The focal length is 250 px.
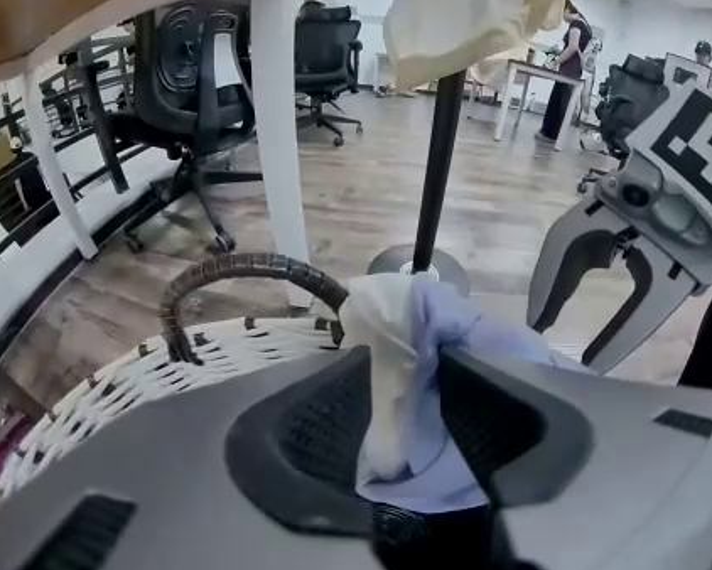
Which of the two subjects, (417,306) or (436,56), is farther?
(436,56)

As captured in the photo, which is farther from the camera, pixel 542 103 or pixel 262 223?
pixel 542 103

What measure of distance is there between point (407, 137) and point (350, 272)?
1542mm

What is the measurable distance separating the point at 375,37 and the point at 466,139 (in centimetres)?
363.7

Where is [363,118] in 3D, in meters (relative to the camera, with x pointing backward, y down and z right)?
(-2.172, -1.631, 0.029)

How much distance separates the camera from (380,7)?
2.850 meters

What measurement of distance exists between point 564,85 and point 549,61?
1.653 ft

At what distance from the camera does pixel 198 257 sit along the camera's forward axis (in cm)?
80.8

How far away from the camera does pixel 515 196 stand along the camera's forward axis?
110.2 cm

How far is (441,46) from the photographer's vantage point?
0.621 ft

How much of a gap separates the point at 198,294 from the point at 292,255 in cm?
36.2

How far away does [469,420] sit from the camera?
0.312ft

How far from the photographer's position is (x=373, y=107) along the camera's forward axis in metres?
2.707

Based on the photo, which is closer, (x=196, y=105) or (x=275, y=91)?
(x=275, y=91)

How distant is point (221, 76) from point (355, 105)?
277.3 centimetres

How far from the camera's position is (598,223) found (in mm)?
122

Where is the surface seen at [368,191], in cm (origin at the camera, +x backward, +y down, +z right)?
(-111.4, -42.8, 5.1)

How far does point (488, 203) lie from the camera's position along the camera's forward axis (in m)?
1.042

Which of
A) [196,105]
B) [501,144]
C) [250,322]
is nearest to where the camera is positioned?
[250,322]

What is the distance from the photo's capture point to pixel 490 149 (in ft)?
5.415

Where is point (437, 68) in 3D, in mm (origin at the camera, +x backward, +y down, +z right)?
(-214, -249, 88)

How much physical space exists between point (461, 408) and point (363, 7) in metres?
5.658

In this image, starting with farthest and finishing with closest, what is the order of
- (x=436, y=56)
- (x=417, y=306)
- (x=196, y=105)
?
(x=196, y=105), (x=436, y=56), (x=417, y=306)
